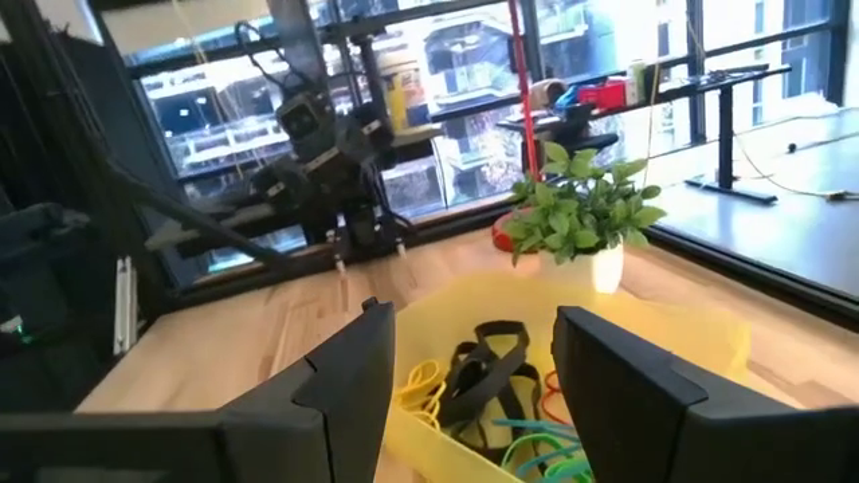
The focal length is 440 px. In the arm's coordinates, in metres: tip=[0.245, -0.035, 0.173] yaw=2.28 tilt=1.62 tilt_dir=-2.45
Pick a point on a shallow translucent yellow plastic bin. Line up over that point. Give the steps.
Shallow translucent yellow plastic bin: at (705, 336)
Spot straight below the gripper: below the image
Offset right in the image ≈ 0.155 m
Offset up in the image ≈ 0.186 m
Image right, in the arm's axes = (cos(yaw), sin(yaw)) = (cos(2.28), sin(2.28)) = (-0.651, 0.759)
Image up, in the arm's axes = (-sin(yaw), cos(yaw)) = (-0.759, -0.651)
Move = offset right * image right + offset up * image up = 0.155 * (-0.651, 0.759) + 0.186 * (-0.759, -0.651) = (-0.242, -0.003) m
Target = tip + move = (0.245, -0.035) + (-0.242, -0.003) = (0.003, -0.038) m
Distance to move = sqrt((-0.242)^2 + (-0.003)^2) = 0.242 m
Lined up already (within 0.02 m)? 0.242 >= 0.02, so no
